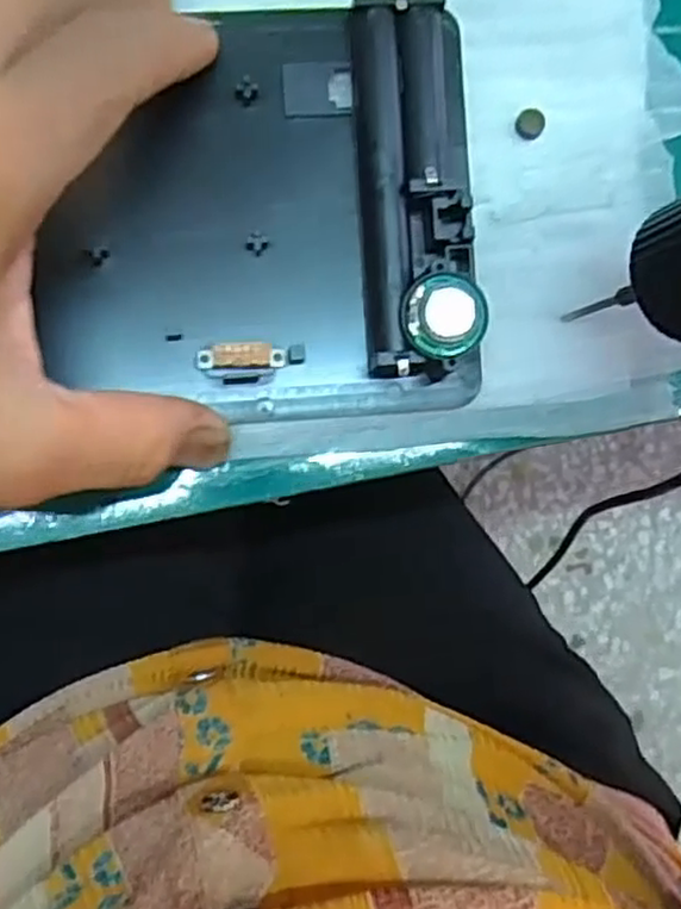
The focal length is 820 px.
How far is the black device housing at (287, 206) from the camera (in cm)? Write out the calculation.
Edge pixels: (37, 240), (474, 240)
True size ≈ 11.8 cm
Size in pixels = 474 - 37 = 437 px
Distance from the camera = focal length × true size / size in pixels = 820 × 11.8 / 437 = 22.1 cm
